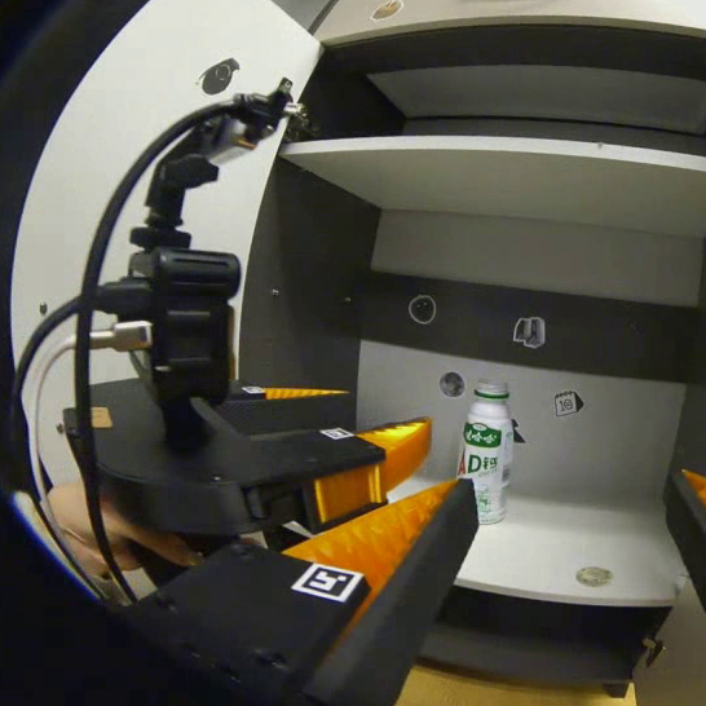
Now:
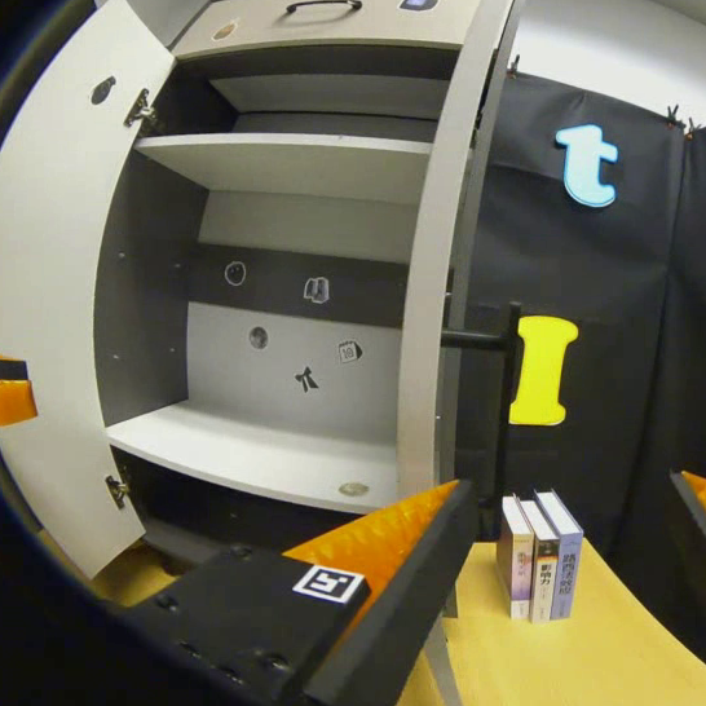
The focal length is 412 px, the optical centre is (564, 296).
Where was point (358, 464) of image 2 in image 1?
[594, 541]
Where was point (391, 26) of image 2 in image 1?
[623, 5]
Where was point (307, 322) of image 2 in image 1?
[514, 368]
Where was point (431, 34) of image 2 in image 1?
[677, 17]
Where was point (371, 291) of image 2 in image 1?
[598, 334]
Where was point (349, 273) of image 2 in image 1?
[570, 312]
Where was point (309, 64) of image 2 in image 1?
[513, 52]
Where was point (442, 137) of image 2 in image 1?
moved
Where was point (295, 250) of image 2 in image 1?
[501, 283]
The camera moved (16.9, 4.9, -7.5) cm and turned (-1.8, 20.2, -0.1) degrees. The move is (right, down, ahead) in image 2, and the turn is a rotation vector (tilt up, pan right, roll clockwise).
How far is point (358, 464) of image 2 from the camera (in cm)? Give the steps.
Match in image 1: (594, 541)
Lens distortion: too large to triangulate
Depth by eye ≈ 49.0 cm
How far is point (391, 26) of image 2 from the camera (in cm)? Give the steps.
Match in image 1: (623, 5)
Lens distortion: too large to triangulate
Depth by eye ≈ 37.1 cm
